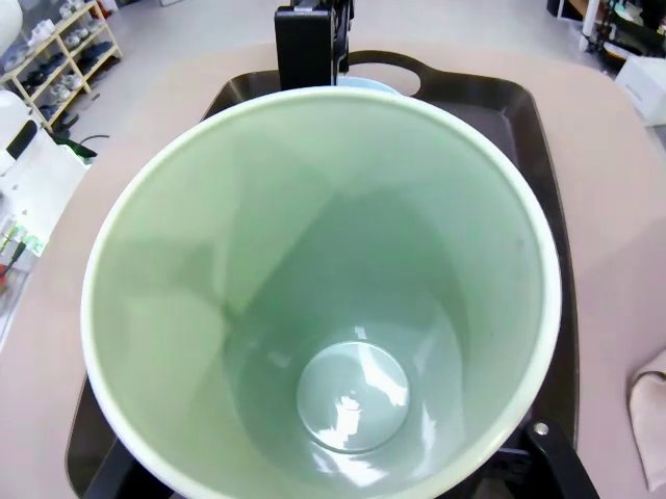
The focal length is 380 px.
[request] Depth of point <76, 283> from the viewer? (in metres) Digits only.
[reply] 0.269
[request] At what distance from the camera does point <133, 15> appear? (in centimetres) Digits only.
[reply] 310.5
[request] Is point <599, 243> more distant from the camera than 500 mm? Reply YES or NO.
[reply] NO
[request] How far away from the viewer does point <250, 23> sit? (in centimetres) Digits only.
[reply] 232.7
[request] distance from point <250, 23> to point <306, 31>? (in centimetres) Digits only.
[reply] 275.0
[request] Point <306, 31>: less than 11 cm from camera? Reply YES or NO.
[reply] NO
